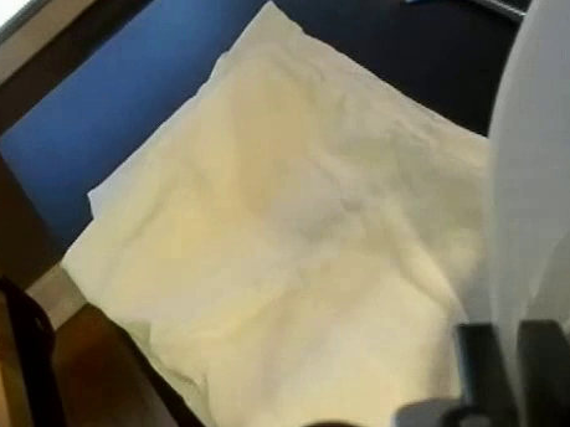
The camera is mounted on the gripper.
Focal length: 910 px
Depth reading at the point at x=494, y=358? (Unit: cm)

14.7 centimetres

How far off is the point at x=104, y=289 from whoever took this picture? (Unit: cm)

64.6 centimetres

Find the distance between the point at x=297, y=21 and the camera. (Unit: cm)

72.4 centimetres

